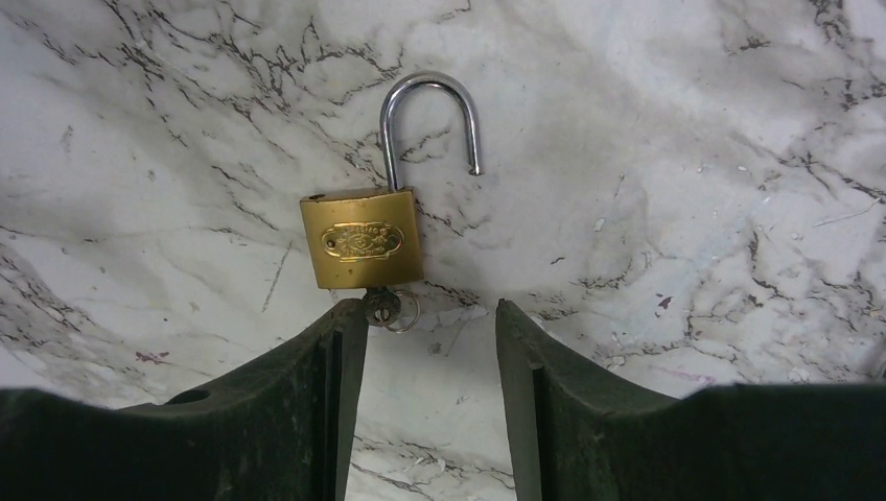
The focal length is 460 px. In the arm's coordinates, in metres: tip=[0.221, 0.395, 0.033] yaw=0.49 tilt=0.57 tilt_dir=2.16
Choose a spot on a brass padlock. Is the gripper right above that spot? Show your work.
Brass padlock: pixel (360, 223)
Going straight down, the gripper lands at: (434, 291)
Offset right in the picture ≈ -0.022 m
Offset up in the picture ≈ 0.027 m
Picture right, in the arm's axes = (cos(yaw), sin(yaw)) = (cos(0.49), sin(0.49)) = (0.882, 0.471)
Picture up, in the arm's axes = (-sin(yaw), cos(yaw)) = (-0.471, 0.882)
Move = offset right · picture right + offset up · picture up = -0.022 · (0.882, 0.471) + 0.027 · (-0.471, 0.882) = (-0.032, 0.013) m
New position = tip + move = (0.221, 0.395) + (-0.032, 0.013) = (0.189, 0.408) m
Distance to move = √((-0.032)² + 0.013²) = 0.035 m
Lined up (within 0.02 m)? 0.035 ≥ 0.02, so no
